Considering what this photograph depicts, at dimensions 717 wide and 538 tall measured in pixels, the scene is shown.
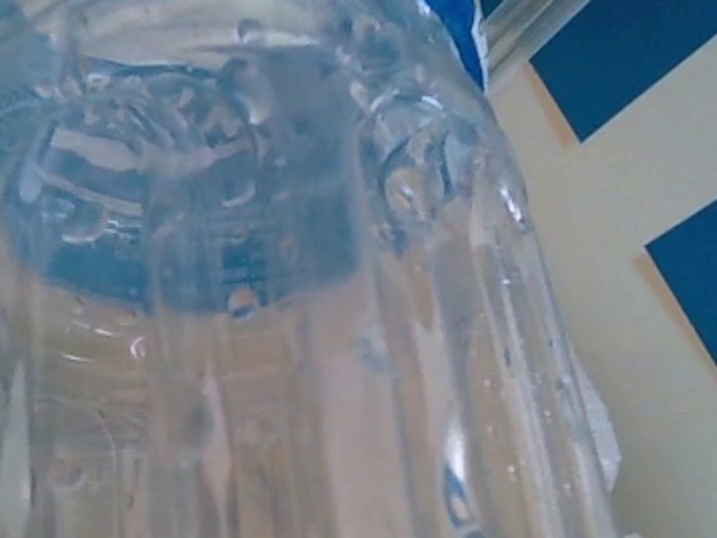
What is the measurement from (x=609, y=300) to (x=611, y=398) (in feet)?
0.297

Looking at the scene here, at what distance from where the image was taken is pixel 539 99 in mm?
787

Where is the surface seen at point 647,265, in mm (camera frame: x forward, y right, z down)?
(724, 248, 0)

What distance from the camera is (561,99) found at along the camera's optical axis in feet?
2.529

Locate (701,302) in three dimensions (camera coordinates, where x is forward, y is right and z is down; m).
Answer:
(0.694, 0.282, 0.030)

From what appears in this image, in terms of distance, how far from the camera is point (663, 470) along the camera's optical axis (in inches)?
28.30

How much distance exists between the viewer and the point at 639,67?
0.722 meters

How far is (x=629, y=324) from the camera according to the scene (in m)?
0.736

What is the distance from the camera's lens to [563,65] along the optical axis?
0.768 meters

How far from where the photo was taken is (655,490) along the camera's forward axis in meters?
0.723

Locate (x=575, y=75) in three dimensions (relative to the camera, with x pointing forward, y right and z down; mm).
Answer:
(761, 192, -172)

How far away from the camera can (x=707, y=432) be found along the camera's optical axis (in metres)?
0.692

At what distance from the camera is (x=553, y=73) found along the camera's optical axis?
0.776 metres
